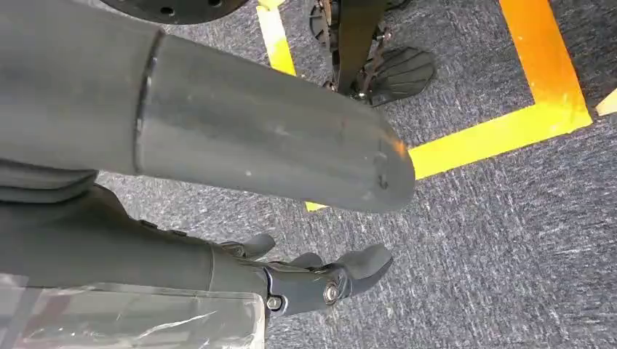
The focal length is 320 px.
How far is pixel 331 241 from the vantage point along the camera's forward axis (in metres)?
0.657

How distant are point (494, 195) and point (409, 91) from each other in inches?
9.17

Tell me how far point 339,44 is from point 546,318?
0.507 m

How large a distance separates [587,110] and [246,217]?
2.207ft

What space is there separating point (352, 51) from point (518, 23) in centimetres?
30.8

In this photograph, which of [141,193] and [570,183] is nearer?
[570,183]

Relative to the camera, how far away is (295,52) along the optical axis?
71.9 cm

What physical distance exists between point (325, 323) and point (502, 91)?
0.546 metres

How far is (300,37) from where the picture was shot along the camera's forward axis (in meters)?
0.714

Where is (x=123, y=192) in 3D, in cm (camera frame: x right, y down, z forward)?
(-59.8, 4.9, 101.0)

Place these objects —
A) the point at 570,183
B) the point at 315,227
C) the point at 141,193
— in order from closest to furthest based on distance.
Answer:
the point at 570,183, the point at 315,227, the point at 141,193

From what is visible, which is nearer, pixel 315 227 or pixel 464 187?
pixel 464 187

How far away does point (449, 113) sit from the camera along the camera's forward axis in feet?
1.817

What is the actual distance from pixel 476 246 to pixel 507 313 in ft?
0.365

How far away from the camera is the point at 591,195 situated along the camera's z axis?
0.455 metres

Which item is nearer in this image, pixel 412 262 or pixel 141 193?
pixel 412 262

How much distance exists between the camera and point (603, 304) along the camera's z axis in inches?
17.52

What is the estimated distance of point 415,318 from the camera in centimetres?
56.6

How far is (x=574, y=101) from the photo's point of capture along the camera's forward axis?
468 mm

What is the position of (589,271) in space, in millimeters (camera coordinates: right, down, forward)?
(408, 137, 453)

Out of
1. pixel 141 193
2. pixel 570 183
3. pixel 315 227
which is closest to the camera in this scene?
pixel 570 183

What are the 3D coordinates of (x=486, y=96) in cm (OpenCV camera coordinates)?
(29.9, -13.6, 52.6)

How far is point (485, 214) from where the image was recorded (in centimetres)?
52.0
